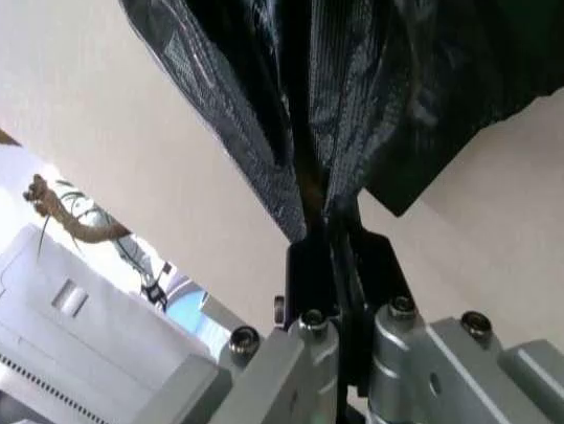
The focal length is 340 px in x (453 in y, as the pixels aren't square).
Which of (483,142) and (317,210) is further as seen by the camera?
(483,142)

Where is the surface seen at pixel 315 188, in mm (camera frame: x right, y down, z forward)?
(12, -6, 125)

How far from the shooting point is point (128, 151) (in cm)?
48.3

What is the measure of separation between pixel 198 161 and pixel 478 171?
0.322 metres

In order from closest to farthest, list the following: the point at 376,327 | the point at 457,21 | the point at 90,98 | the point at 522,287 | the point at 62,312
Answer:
the point at 376,327 < the point at 457,21 < the point at 522,287 < the point at 90,98 < the point at 62,312

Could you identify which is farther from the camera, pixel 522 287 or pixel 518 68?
pixel 522 287

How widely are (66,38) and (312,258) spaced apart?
16.93 inches

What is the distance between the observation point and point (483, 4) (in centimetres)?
21.8

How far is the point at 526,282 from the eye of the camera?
35.7 centimetres

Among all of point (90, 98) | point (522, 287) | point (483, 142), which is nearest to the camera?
point (483, 142)

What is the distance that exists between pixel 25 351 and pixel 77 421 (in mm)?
211

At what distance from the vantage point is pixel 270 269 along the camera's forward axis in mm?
512

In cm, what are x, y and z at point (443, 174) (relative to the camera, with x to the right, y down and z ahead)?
(15.7, -2.8, 32.6)

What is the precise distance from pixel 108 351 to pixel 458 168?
1.096 metres

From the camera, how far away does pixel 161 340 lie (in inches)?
45.60

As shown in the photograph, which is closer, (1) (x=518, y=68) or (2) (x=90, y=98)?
(1) (x=518, y=68)

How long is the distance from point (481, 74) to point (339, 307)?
21.2cm

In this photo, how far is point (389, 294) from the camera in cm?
10.3

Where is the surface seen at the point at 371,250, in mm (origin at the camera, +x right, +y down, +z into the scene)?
(32, 10, 121)

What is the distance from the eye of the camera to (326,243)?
0.125 m

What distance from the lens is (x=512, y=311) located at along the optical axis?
38.6 cm

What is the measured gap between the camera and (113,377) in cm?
105.1

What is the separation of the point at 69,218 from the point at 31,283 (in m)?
0.203
